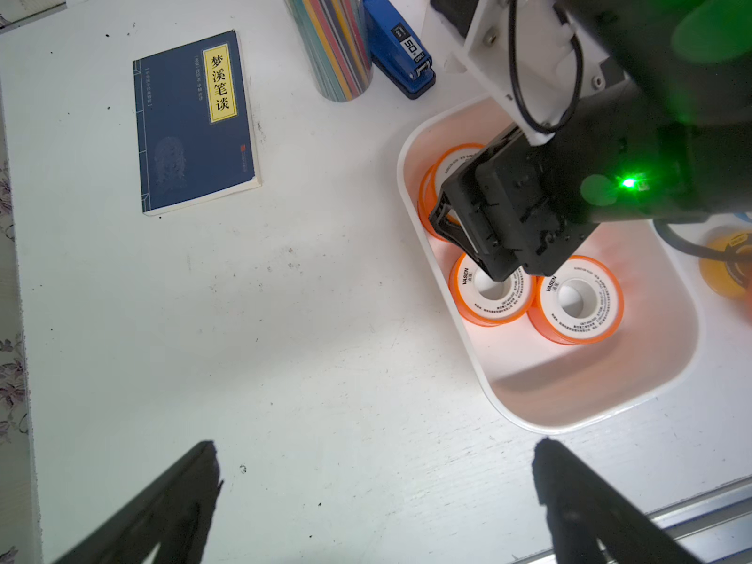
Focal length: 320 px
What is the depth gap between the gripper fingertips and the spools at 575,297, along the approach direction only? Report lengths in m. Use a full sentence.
The forward distance from the fingertips along the gripper's pointing direction to the spools at 575,297 is 0.18 m.

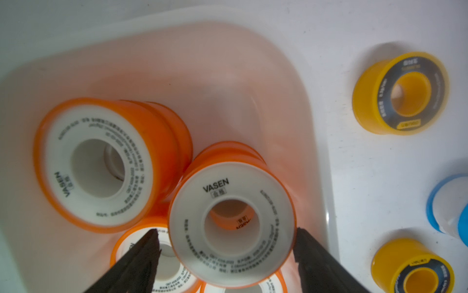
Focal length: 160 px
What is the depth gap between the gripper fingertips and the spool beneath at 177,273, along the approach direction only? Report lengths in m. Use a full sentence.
The forward distance from the fingertips along the gripper's pointing direction to the spool beneath at 177,273 is 0.01 m.

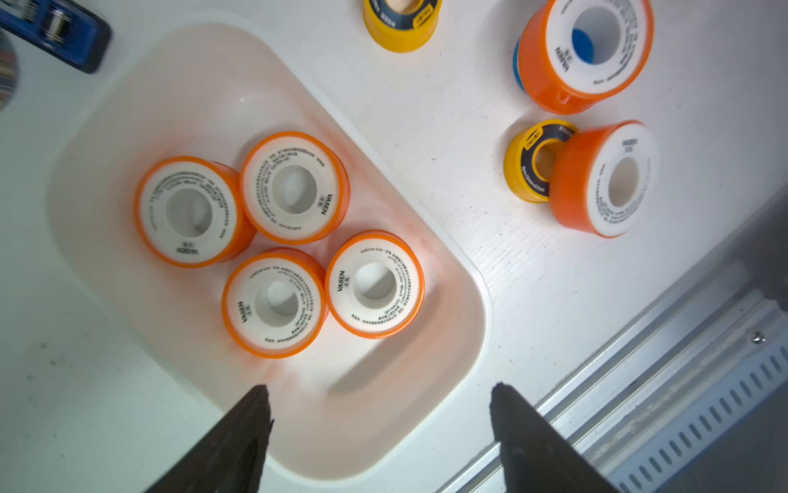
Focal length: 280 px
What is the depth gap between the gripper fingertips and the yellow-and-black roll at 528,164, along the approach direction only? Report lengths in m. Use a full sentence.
The forward distance from the fingertips along the gripper's pointing direction to the yellow-and-black roll at 528,164 is 0.14 m.

